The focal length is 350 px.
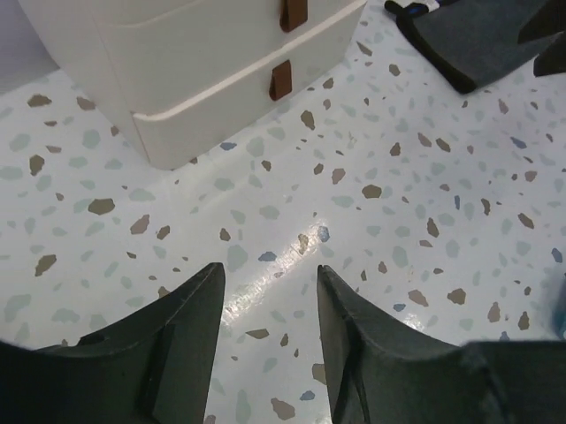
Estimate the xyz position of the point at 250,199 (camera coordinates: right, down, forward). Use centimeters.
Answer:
(-3.6, -1.5, 32.4)

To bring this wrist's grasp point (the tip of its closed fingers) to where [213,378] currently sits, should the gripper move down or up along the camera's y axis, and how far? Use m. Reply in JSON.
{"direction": "down", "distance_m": 0.101}

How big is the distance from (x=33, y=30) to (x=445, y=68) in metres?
0.452

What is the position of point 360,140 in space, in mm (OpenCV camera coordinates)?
(77, -81, 370)

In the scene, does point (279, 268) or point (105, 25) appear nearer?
point (105, 25)

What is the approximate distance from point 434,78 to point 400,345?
439mm

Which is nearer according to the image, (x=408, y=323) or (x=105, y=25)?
(x=105, y=25)

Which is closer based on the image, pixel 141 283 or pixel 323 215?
pixel 141 283

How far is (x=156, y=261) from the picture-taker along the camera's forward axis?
11.34 inches

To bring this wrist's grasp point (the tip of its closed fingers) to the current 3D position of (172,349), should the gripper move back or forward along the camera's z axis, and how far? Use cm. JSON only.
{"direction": "back", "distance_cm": 6.8}

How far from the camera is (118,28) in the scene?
182 millimetres

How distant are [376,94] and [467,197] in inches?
6.04

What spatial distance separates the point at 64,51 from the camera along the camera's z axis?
283 mm

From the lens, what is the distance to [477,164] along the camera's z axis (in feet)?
1.266

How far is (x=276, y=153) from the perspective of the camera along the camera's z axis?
1.138 ft

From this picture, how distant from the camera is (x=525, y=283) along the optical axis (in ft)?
1.116

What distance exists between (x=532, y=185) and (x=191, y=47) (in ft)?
1.270

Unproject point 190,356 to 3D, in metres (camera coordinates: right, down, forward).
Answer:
(-0.027, 0.039, 0.095)

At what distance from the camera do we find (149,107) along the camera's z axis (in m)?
0.243

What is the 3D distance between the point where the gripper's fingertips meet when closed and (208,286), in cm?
3.8

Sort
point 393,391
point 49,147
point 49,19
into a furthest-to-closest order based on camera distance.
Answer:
1. point 49,147
2. point 49,19
3. point 393,391

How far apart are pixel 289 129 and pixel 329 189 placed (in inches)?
3.05

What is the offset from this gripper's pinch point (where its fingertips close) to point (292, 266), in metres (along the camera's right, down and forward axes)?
(0.011, 0.021, 0.158)

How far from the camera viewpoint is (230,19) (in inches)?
8.98

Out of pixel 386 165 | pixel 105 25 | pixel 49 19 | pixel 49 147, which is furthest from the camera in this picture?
pixel 386 165

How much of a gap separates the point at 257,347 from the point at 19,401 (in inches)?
9.94

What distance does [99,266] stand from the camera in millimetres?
279
